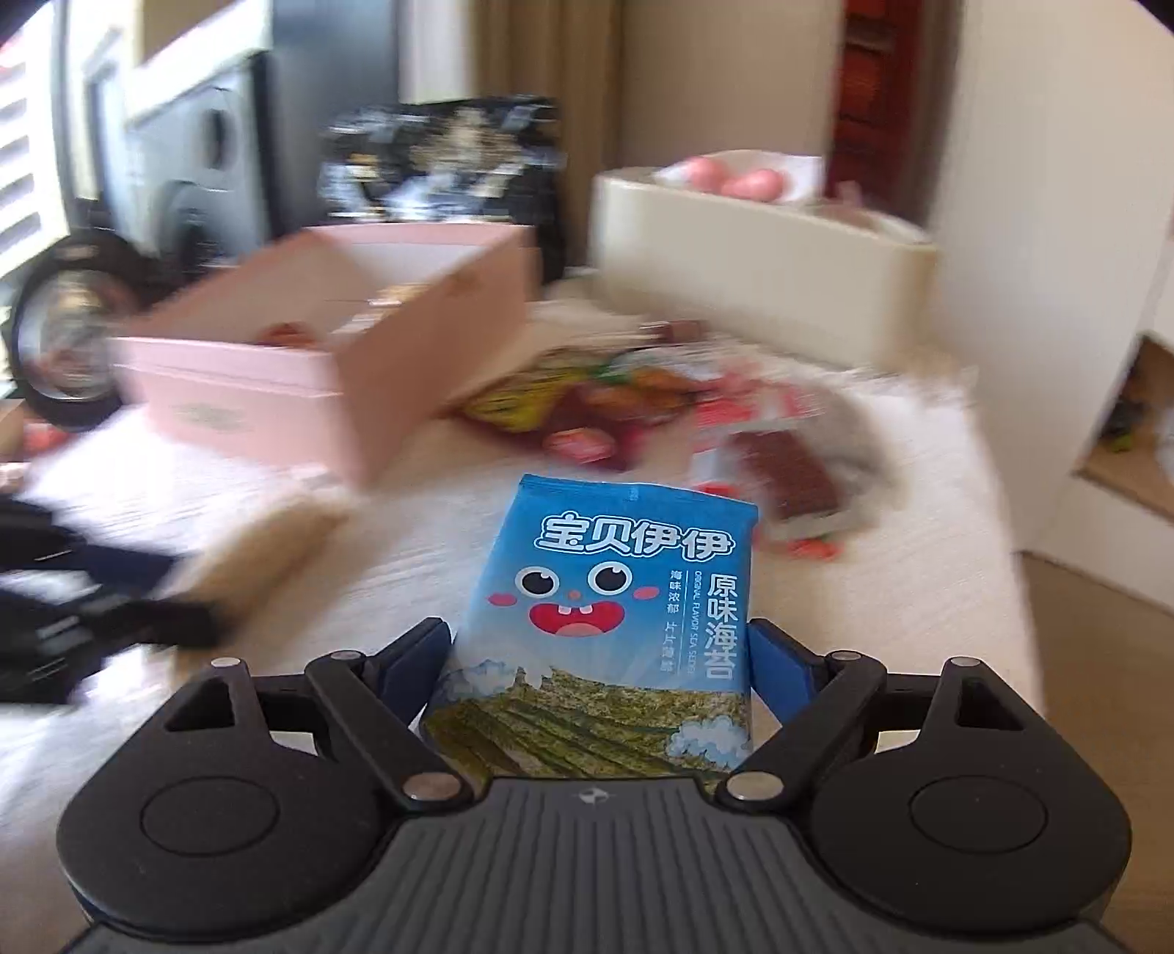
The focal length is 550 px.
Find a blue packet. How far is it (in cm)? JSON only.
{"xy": [596, 654], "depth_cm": 12.7}
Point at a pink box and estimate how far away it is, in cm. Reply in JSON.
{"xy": [344, 405], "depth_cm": 20.2}
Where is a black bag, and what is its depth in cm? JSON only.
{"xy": [483, 160], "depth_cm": 35.9}
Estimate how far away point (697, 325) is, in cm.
31.4
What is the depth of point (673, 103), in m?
0.62
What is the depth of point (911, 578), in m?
0.20
